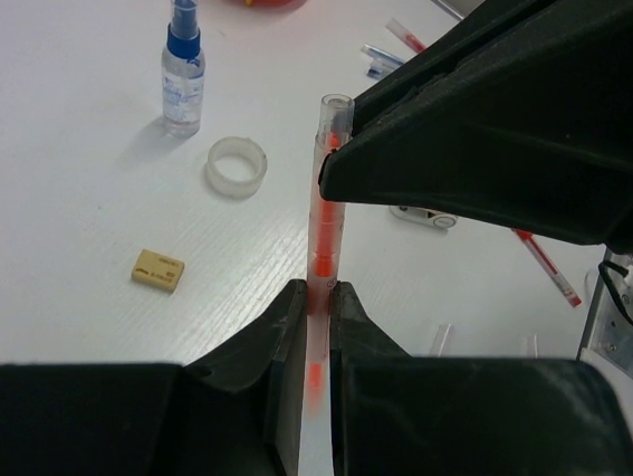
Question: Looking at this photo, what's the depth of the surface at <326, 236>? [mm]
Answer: 125 mm

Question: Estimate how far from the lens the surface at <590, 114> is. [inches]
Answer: 3.7 in

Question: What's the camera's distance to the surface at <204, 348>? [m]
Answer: 0.324 m

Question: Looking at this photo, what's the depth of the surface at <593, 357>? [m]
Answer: 0.411 m

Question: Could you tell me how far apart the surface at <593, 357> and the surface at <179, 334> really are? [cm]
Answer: 38.4 cm

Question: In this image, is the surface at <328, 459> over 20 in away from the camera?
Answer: no

